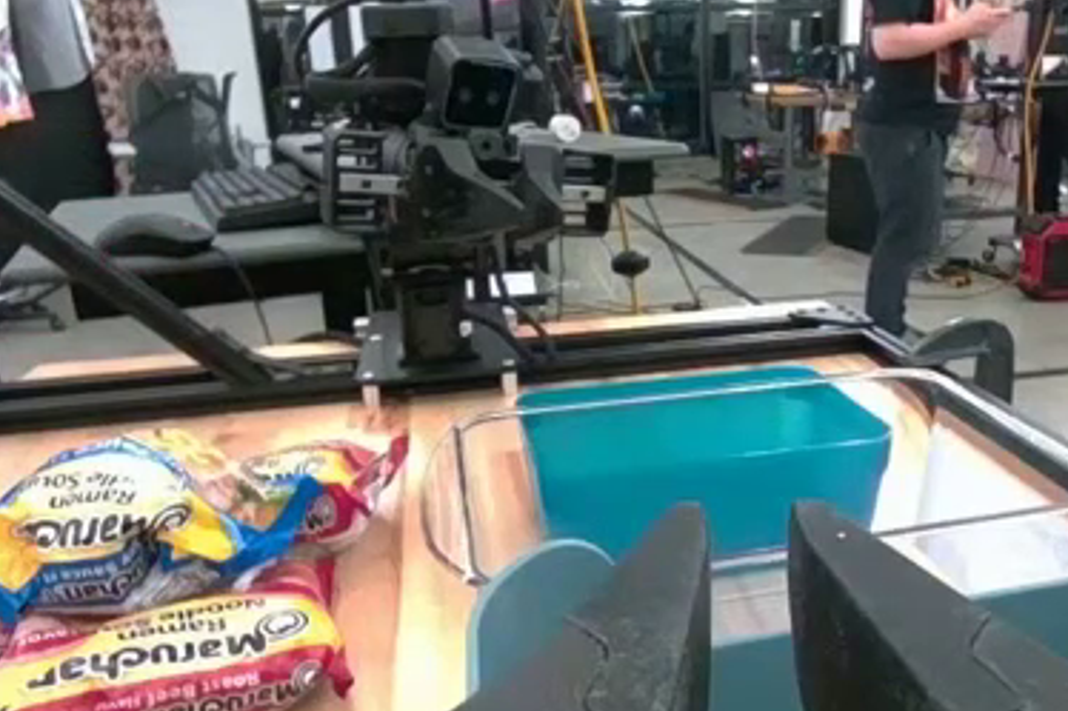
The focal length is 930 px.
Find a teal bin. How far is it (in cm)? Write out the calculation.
Pixel: (755, 452)
Edge pixels: (537, 483), (889, 448)
Size in pixels = sqrt((889 - 537)^2 + (483 - 448)^2) = 354 px
Actual size ≈ 18.3 cm
Depth = focal length * actual size / size in pixels = 930 * 18.3 / 354 = 48.1 cm
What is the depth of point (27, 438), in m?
0.678
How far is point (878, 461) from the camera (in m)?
0.488
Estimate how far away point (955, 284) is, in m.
4.055
